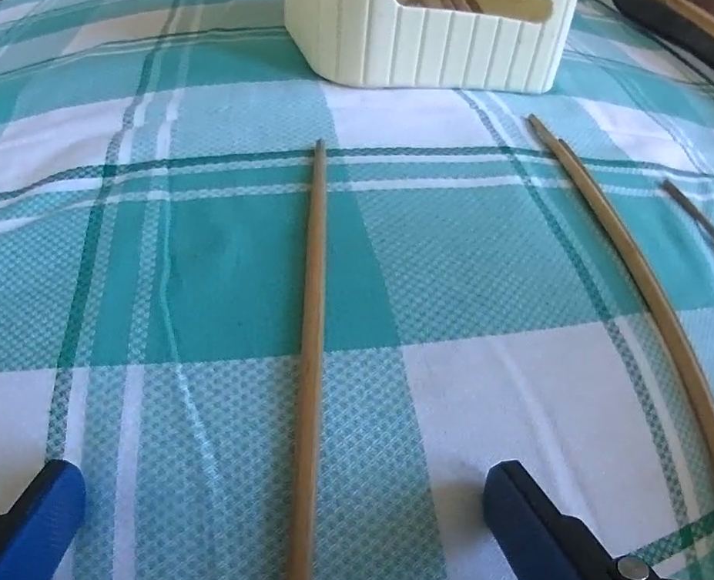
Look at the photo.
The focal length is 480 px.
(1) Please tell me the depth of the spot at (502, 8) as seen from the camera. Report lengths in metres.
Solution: 0.216 metres
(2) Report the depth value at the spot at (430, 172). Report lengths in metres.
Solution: 0.192 metres
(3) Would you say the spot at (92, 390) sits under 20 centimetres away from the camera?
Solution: yes
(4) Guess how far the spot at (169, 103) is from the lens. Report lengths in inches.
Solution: 8.3 inches
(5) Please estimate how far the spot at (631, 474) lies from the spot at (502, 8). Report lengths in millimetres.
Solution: 224 millimetres
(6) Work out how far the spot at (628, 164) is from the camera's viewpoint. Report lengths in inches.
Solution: 9.0 inches
